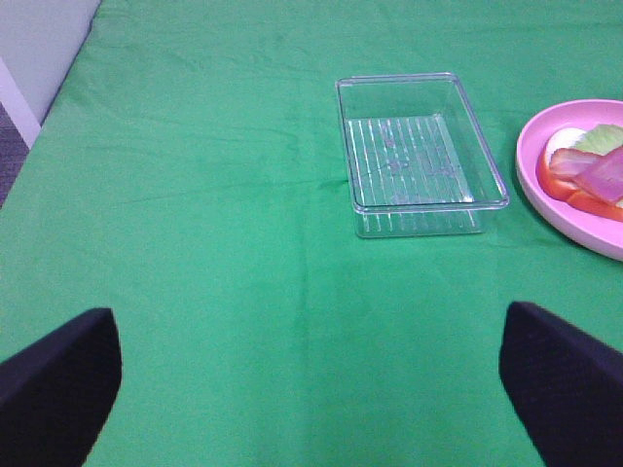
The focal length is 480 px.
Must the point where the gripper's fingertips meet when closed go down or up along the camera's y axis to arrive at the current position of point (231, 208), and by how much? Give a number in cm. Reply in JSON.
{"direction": "up", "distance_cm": 3.5}

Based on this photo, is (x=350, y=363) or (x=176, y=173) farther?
(x=176, y=173)

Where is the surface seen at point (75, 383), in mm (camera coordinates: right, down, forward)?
(-48, 35, 100)

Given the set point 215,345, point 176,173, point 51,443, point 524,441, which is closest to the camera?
point 51,443

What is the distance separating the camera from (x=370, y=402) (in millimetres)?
350

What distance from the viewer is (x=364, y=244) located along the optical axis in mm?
438

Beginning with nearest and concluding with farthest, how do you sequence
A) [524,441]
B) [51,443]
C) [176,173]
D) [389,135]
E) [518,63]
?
1. [51,443]
2. [524,441]
3. [176,173]
4. [389,135]
5. [518,63]

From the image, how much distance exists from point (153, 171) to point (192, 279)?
14.4 cm

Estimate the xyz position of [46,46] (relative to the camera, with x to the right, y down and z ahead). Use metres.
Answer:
(-0.315, -0.199, 0.580)

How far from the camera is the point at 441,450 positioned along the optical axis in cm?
32.9

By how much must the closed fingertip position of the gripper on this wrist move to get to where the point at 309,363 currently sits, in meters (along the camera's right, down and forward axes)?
(0.000, 0.084, 0.247)

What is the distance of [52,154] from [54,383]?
0.491 metres

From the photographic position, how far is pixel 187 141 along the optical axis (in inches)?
20.82

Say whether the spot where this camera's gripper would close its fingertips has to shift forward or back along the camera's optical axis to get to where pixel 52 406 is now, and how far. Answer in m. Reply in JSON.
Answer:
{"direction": "back", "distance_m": 0.029}

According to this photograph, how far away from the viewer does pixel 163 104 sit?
22.52 inches

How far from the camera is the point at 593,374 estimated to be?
87 millimetres

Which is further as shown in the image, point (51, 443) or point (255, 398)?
point (255, 398)

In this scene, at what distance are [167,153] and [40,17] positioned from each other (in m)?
0.238

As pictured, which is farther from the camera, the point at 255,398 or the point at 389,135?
the point at 389,135

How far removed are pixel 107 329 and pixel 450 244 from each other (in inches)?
14.49

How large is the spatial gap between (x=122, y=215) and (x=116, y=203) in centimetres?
1.7

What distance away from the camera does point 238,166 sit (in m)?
0.504

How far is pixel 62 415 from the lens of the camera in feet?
0.312

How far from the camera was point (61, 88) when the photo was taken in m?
0.593

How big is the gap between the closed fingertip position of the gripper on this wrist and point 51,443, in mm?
58

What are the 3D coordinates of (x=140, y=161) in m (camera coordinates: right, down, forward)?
(-0.178, -0.053, 0.509)

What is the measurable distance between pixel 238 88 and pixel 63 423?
53.5cm
